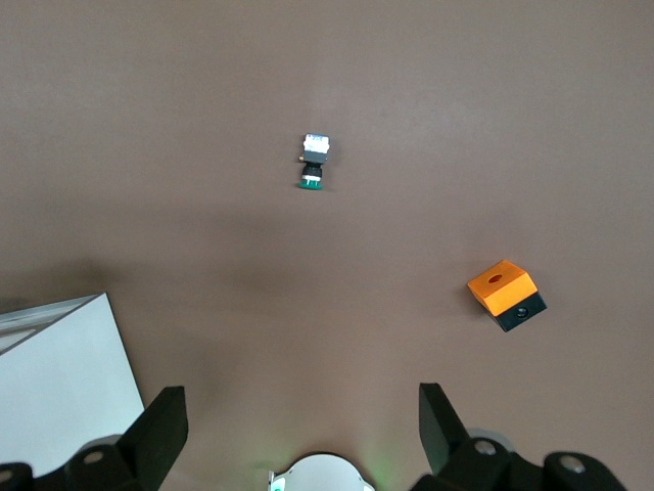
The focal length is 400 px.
Depth reading at the green-capped button seen at 313,165?
1. 201.2 cm
2. 57.9 cm
3. 375.2 cm
4. 107.9 cm
2.
camera to the orange block seen at 506,295 distance pls
1. 82.9 cm
2. 56.3 cm
2.
Quick one: depth of the point at 177,86?
1. 85.0 cm
2. 57.3 cm
2.
the camera and the point at 198,369 less than 40 cm apart?
1. No
2. Yes
1.
What's the camera's distance to the point at 358,75?
1. 91.3 cm
2. 56.7 cm
2.
Taking 30 cm as the threshold, is the point at 457,97 beyond it from the camera?
1. No
2. Yes
2.
What depth would a depth sensor at the camera report for the point at 104,110?
1. 38.2 cm
2. 88.8 cm
3. 58.3 cm
3.
Does the gap between the lens and the point at 466,92 exceed 37 cm?
1. Yes
2. No
1.
